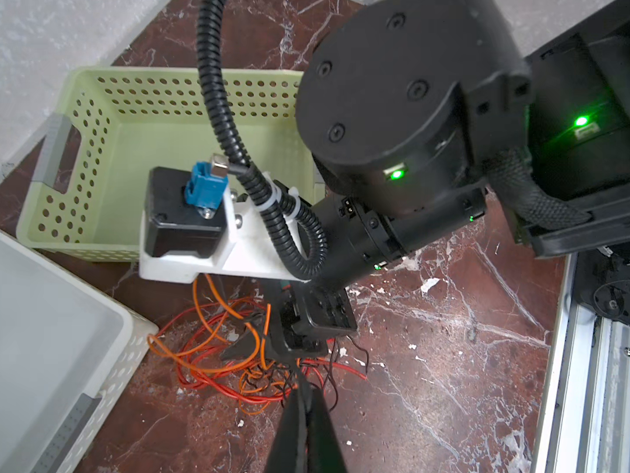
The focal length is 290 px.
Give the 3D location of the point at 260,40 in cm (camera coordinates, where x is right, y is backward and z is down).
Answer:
(-9.0, -48.4, -30.3)

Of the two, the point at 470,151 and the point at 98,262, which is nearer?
the point at 470,151

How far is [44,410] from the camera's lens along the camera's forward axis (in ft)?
0.958

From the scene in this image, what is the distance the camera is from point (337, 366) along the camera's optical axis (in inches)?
12.92

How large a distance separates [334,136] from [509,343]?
1.193ft

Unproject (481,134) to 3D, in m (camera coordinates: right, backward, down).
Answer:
(0.058, -0.103, -0.033)

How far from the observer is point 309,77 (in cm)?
11.3

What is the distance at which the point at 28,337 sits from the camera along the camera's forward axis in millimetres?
313

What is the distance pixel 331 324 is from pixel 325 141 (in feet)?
0.360

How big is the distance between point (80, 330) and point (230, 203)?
303mm

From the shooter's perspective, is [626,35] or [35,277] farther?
[35,277]

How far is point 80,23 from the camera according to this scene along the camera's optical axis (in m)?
0.430

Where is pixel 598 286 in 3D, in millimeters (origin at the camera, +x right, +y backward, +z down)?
(345, -366, 57)

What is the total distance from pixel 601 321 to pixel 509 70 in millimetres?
434

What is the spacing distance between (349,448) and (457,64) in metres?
0.333

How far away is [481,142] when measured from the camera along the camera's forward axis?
108 mm

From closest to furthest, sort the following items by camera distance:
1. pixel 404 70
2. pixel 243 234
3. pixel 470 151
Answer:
pixel 404 70 < pixel 470 151 < pixel 243 234

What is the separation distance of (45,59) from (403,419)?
2.095 feet

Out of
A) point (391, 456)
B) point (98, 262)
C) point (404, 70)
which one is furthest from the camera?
point (98, 262)

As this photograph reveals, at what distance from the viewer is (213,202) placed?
136 mm

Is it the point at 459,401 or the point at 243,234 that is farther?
the point at 459,401

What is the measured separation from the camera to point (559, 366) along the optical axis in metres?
0.345

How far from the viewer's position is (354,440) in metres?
0.307
